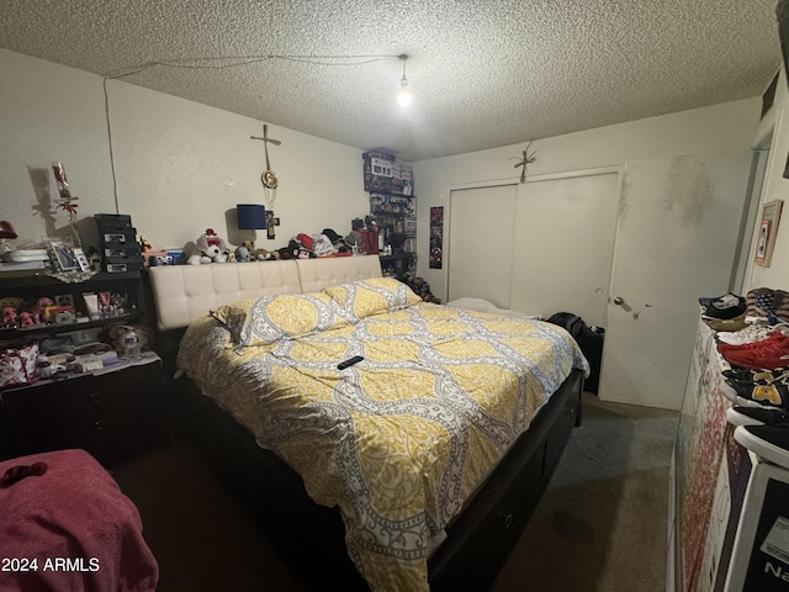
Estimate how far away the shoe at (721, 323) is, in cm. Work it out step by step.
Opposite edges: (701, 318), (746, 317)
True size across the view ≈ 19.6 cm
Size in the image = √((746 − 701)² + (318 − 317)²) = 45 px
Focal length ≈ 320 px
Distance = focal length × true size / size in the image = 320 × 19.6 / 45 = 139.4 cm
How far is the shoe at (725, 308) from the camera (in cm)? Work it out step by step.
Opposite edges: (701, 311), (746, 304)
True size across the view ≈ 22.9 cm
Size in the image = √((746 − 701)² + (311 − 304)²) = 46 px
Distance = focal length × true size / size in the image = 320 × 22.9 / 46 = 159.3 cm
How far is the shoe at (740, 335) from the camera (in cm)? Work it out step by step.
Opposite edges: (716, 341), (771, 328)
True size across the view ≈ 20.3 cm
Size in the image = √((771 − 716)² + (341 − 328)²) = 57 px
Distance = focal length × true size / size in the image = 320 × 20.3 / 57 = 114.0 cm
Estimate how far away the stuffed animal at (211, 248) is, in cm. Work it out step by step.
Opposite edges: (188, 257), (229, 257)
True size across the view ≈ 31.8 cm
Size in the image = 229 − 188 = 41 px
Distance = focal length × true size / size in the image = 320 × 31.8 / 41 = 248.2 cm
